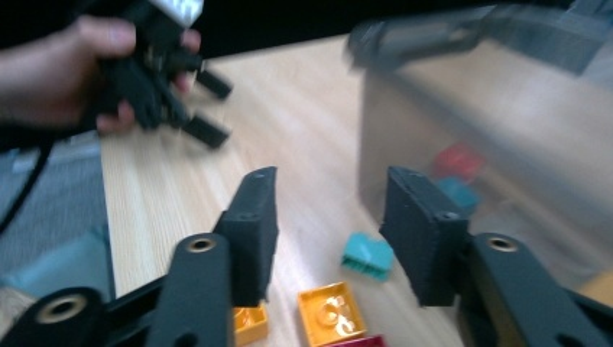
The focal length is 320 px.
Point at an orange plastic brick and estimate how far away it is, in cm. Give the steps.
Position in the image: (333, 321)
Edges: (302, 321), (357, 308)
Apparent size = sqrt((357 - 302)^2 + (321 - 308)^2) = 57 px
True size ≈ 3.3 cm
Depth = focal length * true size / apparent size = 320 * 3.3 / 57 = 18.5 cm
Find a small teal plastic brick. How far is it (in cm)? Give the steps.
Position in the image: (369, 253)
Edges: (345, 246), (391, 264)
Apparent size = sqrt((391 - 345)^2 + (264 - 246)^2) = 49 px
True size ≈ 3.1 cm
Depth = focal length * true size / apparent size = 320 * 3.1 / 49 = 20.2 cm
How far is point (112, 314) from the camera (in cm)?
6.1
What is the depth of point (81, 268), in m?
0.277
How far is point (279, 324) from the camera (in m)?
0.187
